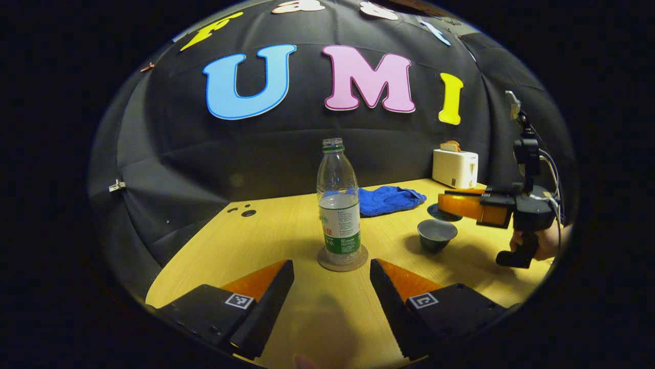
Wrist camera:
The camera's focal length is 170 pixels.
The spot at (x=216, y=250) and the coaster near (x=343, y=267) are 290 mm apart.
The coaster near (x=343, y=267) lies at roughly 242 mm from the camera.
The spot at (x=216, y=250) has a depth from the camera of 288 mm.
The spot at (x=318, y=247) appears at a camera distance of 310 mm.
The camera sees the spot at (x=234, y=203) at a depth of 577 mm.
